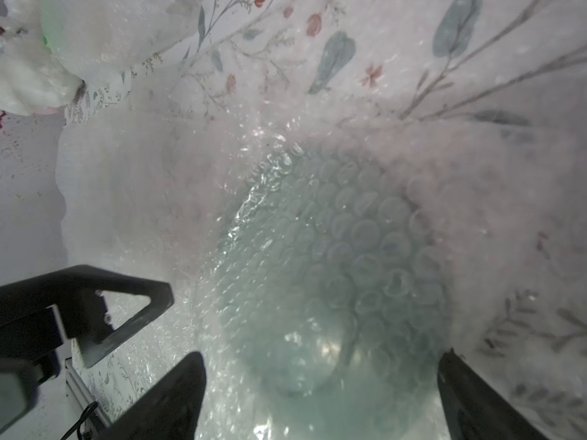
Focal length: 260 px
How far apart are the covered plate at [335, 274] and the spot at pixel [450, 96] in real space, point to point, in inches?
around 3.6in
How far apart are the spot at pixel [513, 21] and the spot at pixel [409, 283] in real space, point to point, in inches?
around 3.9in
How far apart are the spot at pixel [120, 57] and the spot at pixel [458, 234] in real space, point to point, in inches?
around 13.0in
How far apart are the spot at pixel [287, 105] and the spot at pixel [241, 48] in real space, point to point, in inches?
around 2.6in
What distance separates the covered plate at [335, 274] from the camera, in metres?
around 0.139m
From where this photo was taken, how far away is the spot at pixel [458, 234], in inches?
around 3.8in
